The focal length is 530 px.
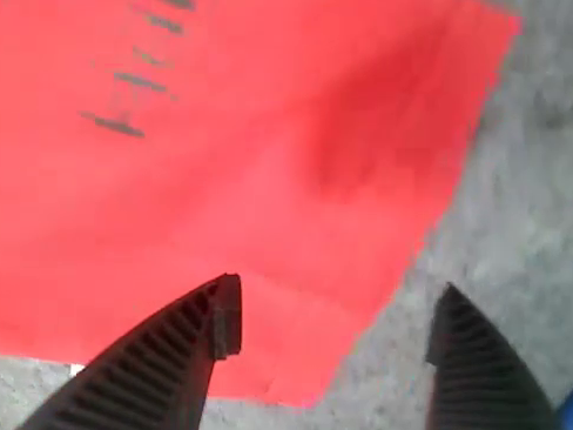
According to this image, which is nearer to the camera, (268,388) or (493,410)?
(493,410)

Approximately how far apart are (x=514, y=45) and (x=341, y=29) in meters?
0.049

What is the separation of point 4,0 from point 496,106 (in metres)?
0.145

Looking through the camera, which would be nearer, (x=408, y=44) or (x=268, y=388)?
(x=408, y=44)

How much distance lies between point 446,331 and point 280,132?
0.082m

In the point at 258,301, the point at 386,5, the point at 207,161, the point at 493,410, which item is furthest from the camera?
the point at 258,301

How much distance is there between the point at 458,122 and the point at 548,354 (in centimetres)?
10.3

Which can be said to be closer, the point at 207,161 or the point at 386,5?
the point at 386,5

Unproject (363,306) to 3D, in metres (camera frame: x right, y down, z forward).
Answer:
(0.028, 0.033, 0.195)

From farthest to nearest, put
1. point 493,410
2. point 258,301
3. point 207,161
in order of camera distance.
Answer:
point 258,301 → point 207,161 → point 493,410

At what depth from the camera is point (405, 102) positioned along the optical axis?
0.523ft

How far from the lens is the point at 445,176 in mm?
170

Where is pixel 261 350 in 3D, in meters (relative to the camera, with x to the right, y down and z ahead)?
(-0.010, 0.053, 0.207)

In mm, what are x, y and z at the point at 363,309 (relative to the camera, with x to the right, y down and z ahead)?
(28, 35, 196)

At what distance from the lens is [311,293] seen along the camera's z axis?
0.193 metres

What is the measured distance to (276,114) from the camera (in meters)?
0.161

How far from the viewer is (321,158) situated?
16.7cm

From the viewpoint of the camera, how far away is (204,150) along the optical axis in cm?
16.6

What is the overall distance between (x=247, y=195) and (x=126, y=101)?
1.88 inches

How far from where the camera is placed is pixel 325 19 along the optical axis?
0.148 metres

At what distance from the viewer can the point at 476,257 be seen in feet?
0.604

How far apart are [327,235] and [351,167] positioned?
0.026 metres

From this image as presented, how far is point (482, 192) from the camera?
0.172 metres
